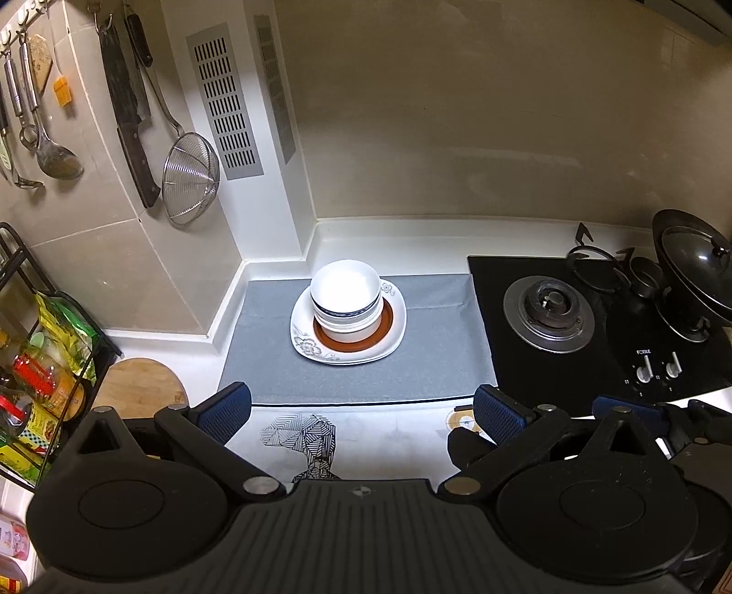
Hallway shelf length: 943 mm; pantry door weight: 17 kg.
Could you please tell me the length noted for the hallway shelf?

943 mm

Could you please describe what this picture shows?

A robot's black arms with blue-padded grippers reach over a kitchen counter that holds stacked white bowls on a plate, with a black gas stove on the right and utensils hanging on the left wall.

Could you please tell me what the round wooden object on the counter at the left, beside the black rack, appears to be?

It appears to be a round wooden board.

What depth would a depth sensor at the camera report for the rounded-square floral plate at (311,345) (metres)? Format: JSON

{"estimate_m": 0.607}

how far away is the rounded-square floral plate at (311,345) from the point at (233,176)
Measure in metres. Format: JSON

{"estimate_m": 0.359}

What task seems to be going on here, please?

The robot seems to be getting ready to handle the stacked dishes on the counter.

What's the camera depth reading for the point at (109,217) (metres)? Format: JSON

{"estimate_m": 0.405}

